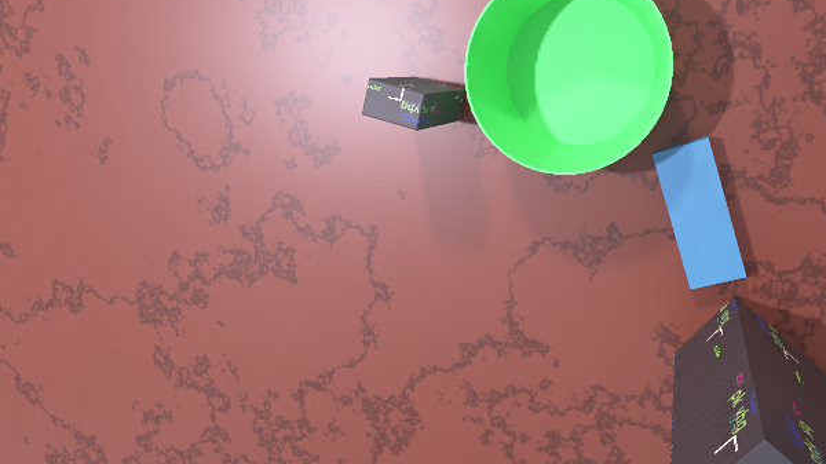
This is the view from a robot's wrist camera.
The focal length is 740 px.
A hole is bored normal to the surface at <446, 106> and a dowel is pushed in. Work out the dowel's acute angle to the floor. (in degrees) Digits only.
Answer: 0
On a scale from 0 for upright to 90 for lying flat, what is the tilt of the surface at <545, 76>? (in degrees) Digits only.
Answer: 90
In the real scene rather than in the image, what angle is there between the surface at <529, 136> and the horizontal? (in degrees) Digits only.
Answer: 76
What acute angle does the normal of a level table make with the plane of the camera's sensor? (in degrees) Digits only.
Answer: 67
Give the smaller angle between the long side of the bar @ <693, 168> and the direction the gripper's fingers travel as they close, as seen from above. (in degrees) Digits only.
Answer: 72
